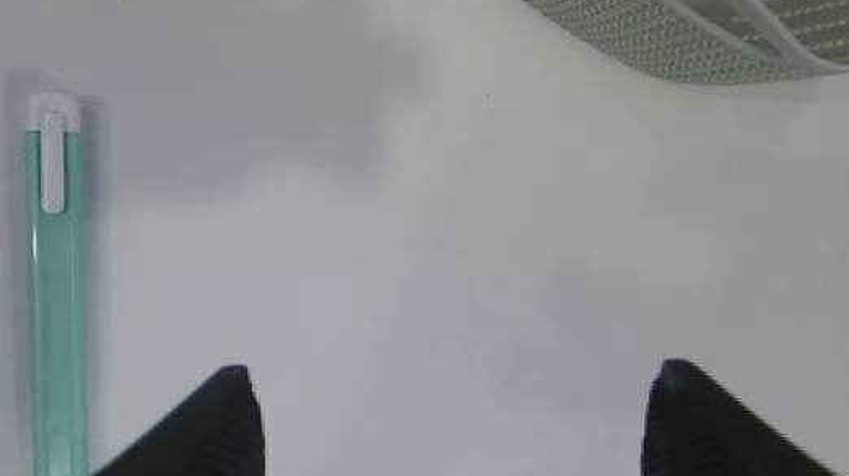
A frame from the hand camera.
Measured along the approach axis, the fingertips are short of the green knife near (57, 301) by 114 millimetres.
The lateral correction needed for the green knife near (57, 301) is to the left.
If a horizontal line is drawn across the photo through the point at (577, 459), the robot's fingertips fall above it.
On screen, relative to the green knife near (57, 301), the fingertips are lower.
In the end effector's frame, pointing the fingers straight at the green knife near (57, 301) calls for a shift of 117 millimetres left and 49 millimetres down.
